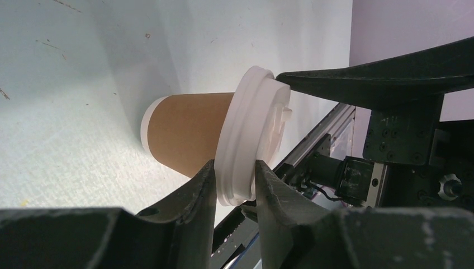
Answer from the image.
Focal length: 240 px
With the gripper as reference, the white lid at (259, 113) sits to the right.
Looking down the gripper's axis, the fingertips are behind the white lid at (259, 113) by 0.7cm.
